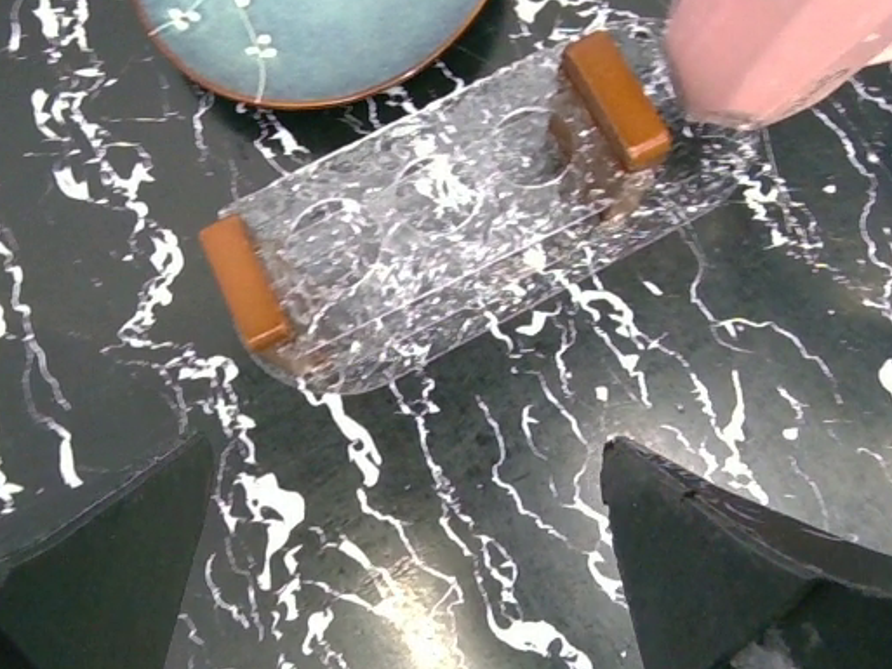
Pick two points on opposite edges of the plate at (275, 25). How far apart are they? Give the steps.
Actual span ≈ 17.5 cm
Edge pixels: (146, 26), (466, 26)
Span in the image = 466 − 146 = 320 px
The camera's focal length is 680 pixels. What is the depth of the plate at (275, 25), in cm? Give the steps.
Depth = focal length × actual span ÷ span in the image = 680 × 17.5 ÷ 320 = 37.2 cm
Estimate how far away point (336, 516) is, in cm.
34.1
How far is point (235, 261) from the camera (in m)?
0.28
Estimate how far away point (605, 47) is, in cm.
27.5
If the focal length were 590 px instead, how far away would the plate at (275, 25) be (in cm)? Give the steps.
Depth = focal length × actual span ÷ span in the image = 590 × 17.5 ÷ 320 = 32.3 cm
